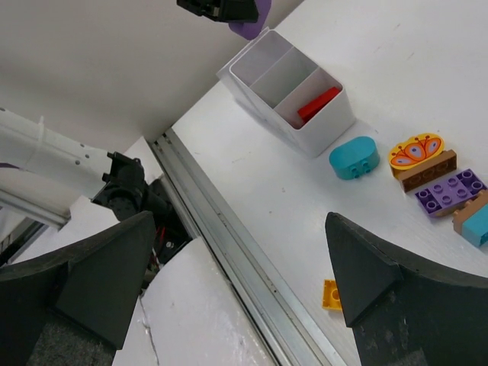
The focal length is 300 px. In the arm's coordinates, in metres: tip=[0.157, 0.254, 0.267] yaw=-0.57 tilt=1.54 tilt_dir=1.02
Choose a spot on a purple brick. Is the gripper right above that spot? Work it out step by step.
Purple brick: pixel (446, 196)
Where the gripper would land: (363, 322)
Offset right in the picture ~ 0.119 m
Offset up in the picture ~ 0.109 m
Picture right, in the arm's axes = (cos(yaw), sin(yaw)) = (cos(-0.57), sin(-0.57)) = (0.842, -0.540)
Picture up, in the arm's axes = (-sin(yaw), cos(yaw)) = (0.540, 0.842)
Move = offset right * picture right + offset up * picture up = 0.119 * (0.842, -0.540) + 0.109 * (0.540, 0.842) = (0.159, 0.028) m
Target = tip + move = (0.157, 0.254) + (0.159, 0.028) = (0.316, 0.282) m
Length of the move = sqrt(0.159**2 + 0.028**2) = 0.161 m
Lined up (within 0.02 m)? 0.161 >= 0.02, so no
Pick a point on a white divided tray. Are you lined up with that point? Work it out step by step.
White divided tray: pixel (273, 80)
Where the gripper would land: (363, 322)
Offset right in the picture ~ -0.037 m
Offset up in the picture ~ 0.330 m
Picture right, in the arm's axes = (cos(yaw), sin(yaw)) = (cos(-0.57), sin(-0.57)) = (0.842, -0.540)
Picture up, in the arm's axes = (-sin(yaw), cos(yaw)) = (0.540, 0.842)
Move = offset right * picture right + offset up * picture up = -0.037 * (0.842, -0.540) + 0.330 * (0.540, 0.842) = (0.147, 0.298) m
Target = tip + move = (0.157, 0.254) + (0.147, 0.298) = (0.304, 0.552) m
Length of the move = sqrt(0.147**2 + 0.298**2) = 0.332 m
Lined up (within 0.02 m)? 0.332 >= 0.02, so no
